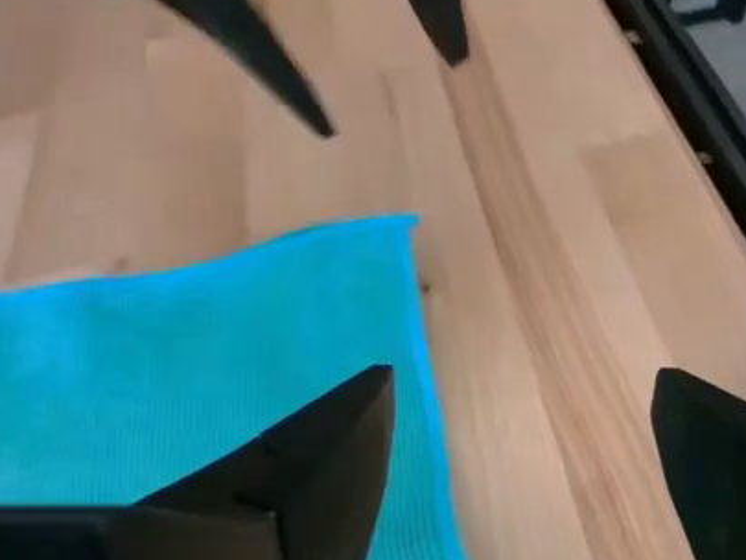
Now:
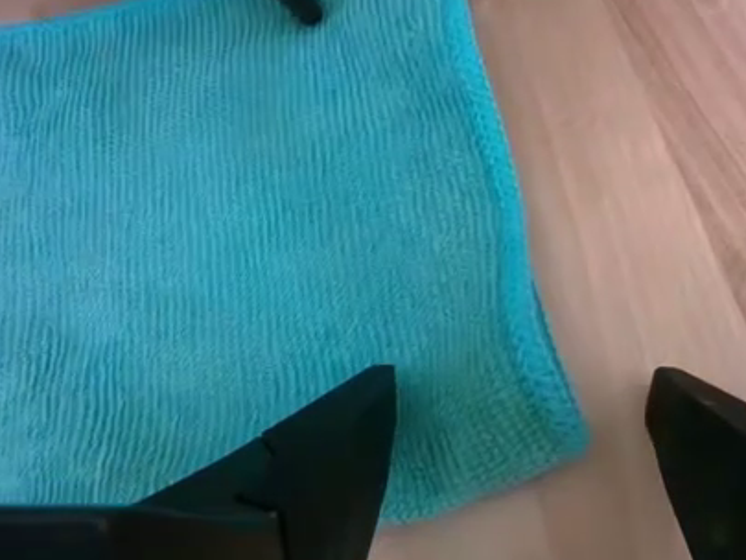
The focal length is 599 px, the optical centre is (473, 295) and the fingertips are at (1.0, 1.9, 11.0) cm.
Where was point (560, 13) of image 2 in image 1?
[487, 312]
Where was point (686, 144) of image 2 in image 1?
[557, 410]
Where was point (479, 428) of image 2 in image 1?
out of view
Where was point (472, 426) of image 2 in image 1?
out of view
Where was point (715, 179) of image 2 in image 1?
[574, 437]
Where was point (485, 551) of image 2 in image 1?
out of view
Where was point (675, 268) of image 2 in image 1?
[545, 498]
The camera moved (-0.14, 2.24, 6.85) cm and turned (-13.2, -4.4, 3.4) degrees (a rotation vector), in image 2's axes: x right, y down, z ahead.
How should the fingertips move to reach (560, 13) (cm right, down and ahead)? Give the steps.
In image 1: (487, 312)
Lens distortion: small
Without the rotation = (487, 312) rotated by (13.2, 4.4, -3.4) degrees = (531, 170)
Disparity in y = 170 − 13 = 157 px
Pixels from centre = 170 − 295 = -125 px
Depth = (focal length × move down − pixels from centre × move ahead) ÷ disparity = (599 × 2.24 − (-125) × 6.85) ÷ 157 = (1341.76 − (-856.25)) ÷ 157 = 2198.01 ÷ 157 = 14.0 cm
Right of the camera = (x − centre x) × depth ÷ focal length = (560 − 473) × 14.0 ÷ 599 = 2.0 cm
Down from the camera = (y − centre y) × depth ÷ focal length = (13 − 295) × 14.0 ÷ 599 = -6.6 cm
Offset = (right, down, depth) − fingertips = (2.0, -6.6, 14.0) − (1.0, 1.9, 11.0) = (1.0, -8.5, 3.0) cm
Would the fingertips close on that exact spot? no
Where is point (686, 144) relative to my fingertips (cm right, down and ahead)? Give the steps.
In image 1: (557, 410)
Lens distortion: small
Without the rotation = (557, 410) rotated by (13.2, 4.4, -3.4) degrees = (606, 265)
Disparity in y = 265 − 144 = 121 px
Pixels from centre = 265 − 295 = -30 px
Depth = (focal length × move down − pixels from centre × move ahead) ÷ disparity = (599 × 2.24 − (-30) × 6.85) ÷ 121 = (1341.76 − (-205.5)) ÷ 121 = 1547.26 ÷ 121 = 12.8 cm
Right of the camera = (x − centre x) × depth ÷ focal length = (686 − 473) × 12.8 ÷ 599 = 4.6 cm
Down from the camera = (y − centre y) × depth ÷ focal length = (144 − 295) × 12.8 ÷ 599 = -3.2 cm
Offset = (right, down, depth) − fingertips = (4.6, -3.2, 12.8) − (1.0, 1.9, 11.0) = (3.6, -5.1, 1.8) cm
Would the fingertips close on that exact spot? no
